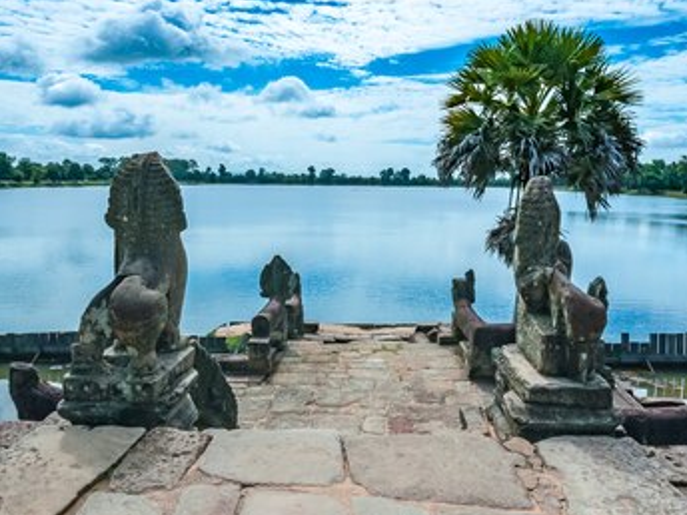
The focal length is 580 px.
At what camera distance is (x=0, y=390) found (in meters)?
15.1

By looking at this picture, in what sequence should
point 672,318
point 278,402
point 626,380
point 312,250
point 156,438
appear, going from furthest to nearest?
1. point 312,250
2. point 672,318
3. point 626,380
4. point 278,402
5. point 156,438

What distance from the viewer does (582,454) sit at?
125 inches

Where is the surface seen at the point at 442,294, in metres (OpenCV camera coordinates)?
(4.51, 1.62, 26.53)

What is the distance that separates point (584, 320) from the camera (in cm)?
352

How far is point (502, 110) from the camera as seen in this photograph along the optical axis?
27.3 feet

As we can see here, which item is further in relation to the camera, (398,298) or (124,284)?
(398,298)

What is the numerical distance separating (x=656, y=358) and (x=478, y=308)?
830 cm

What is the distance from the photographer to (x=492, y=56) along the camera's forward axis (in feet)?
28.0

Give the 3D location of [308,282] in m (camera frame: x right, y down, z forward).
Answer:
(-1.74, 1.20, 29.88)

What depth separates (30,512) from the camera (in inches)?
103

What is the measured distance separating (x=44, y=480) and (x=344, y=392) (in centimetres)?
468

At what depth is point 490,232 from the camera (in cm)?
877

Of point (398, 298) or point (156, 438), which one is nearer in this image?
point (156, 438)

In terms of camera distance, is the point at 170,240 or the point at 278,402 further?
the point at 278,402

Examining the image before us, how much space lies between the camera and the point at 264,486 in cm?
291

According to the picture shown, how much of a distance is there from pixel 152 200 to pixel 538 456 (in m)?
2.86

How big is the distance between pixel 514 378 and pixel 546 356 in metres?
0.29

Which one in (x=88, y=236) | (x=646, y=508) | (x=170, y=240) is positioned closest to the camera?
(x=646, y=508)

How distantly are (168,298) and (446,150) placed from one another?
19.1 feet

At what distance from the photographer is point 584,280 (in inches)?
1092

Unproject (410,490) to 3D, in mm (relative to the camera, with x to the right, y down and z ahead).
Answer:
(320, 1088, 2840)

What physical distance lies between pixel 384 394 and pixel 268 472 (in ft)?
14.0
